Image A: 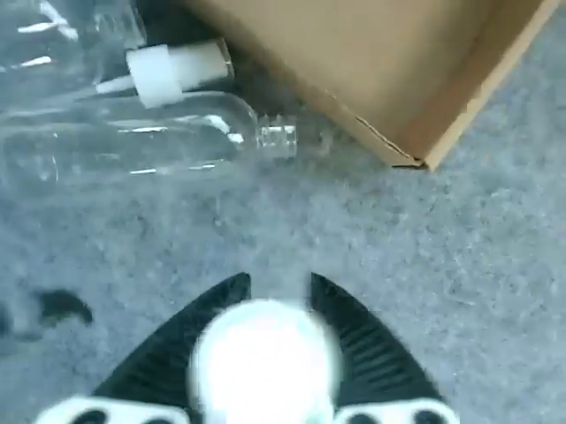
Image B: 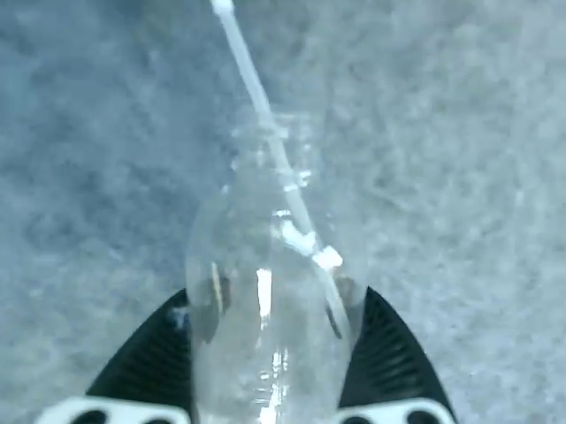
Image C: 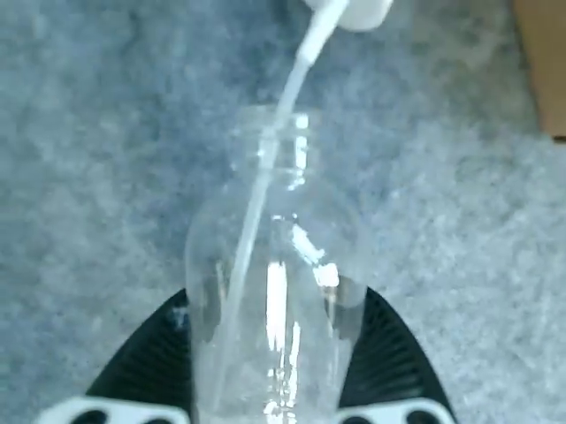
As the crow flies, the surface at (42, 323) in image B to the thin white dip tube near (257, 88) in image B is 3.6 inches.
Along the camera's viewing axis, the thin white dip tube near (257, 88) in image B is 4.5 inches out.
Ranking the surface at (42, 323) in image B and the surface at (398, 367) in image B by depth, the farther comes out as the surface at (42, 323) in image B.
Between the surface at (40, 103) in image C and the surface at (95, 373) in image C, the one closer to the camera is the surface at (40, 103) in image C.
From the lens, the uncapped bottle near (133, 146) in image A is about 7.3 inches away.
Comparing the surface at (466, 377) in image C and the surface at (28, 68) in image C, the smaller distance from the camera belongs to the surface at (28, 68) in image C.
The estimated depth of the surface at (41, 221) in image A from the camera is 7.3 inches.
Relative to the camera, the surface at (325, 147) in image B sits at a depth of 4.8 inches.
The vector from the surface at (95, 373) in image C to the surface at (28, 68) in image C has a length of 3.5 inches.
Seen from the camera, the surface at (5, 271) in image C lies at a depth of 4.4 inches.
